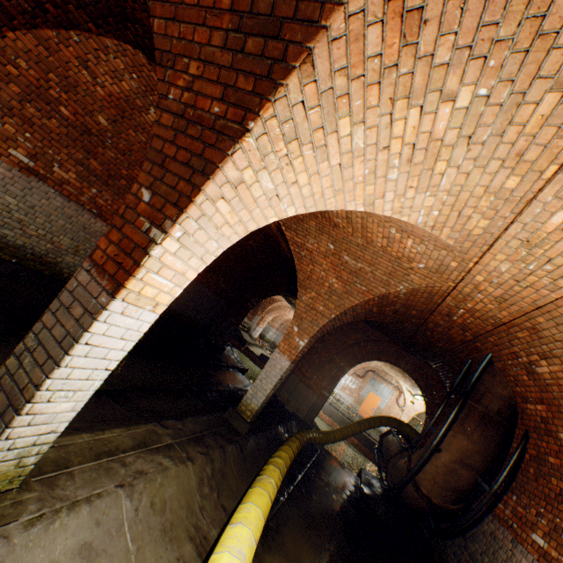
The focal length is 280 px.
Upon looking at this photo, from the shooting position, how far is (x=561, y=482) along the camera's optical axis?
4.03m

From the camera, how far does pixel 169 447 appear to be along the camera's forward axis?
4.02 m

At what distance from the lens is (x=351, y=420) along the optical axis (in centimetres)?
2184

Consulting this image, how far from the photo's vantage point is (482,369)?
5449 millimetres

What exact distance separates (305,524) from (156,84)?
839 centimetres

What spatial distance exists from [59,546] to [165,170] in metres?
3.03

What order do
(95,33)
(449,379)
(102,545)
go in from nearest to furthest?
(102,545), (95,33), (449,379)

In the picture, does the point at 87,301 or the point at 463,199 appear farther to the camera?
the point at 463,199

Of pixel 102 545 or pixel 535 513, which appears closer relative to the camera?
pixel 102 545

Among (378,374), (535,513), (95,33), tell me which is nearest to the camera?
(95,33)

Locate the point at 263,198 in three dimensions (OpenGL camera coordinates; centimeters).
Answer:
(-14, 67, -226)

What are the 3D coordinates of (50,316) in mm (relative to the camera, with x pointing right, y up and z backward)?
(-1634, -246, -1992)

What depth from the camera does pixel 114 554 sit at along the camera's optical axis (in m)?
2.54

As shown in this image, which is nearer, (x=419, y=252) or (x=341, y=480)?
(x=419, y=252)

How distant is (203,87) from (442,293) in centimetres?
456

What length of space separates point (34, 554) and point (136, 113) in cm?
606

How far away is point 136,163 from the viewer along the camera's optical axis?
20.1ft

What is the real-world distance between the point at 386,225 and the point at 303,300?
9.72 feet

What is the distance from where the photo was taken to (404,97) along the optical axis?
1.78 meters

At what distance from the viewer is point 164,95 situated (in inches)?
82.3

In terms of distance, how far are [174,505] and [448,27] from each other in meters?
4.97

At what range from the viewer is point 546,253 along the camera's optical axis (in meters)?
2.58

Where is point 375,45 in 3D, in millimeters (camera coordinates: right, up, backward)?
(500, 1260, -1502)
